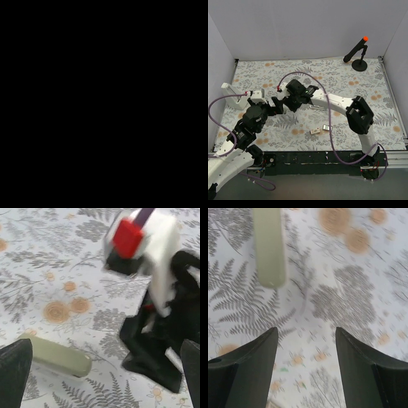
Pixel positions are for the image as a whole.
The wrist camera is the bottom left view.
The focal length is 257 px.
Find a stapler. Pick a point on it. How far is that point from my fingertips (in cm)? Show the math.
Where the fingertips would meet: pixel (106, 346), depth ≈ 14.9 cm
Stapler: pixel (57, 355), depth ≈ 33.4 cm
Forward = object depth − fingertip depth = 33.4 − 14.9 = 18.5 cm
Right of the fingertips ≈ -6.6 cm
Down from the fingertips ≈ 3.5 cm
Total distance = √(forward² + right² + down²) = √(18.5² + (-6.6)² + 3.5²) = 20.0 cm
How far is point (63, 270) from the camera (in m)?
0.447
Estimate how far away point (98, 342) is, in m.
0.402
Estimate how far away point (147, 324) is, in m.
0.205
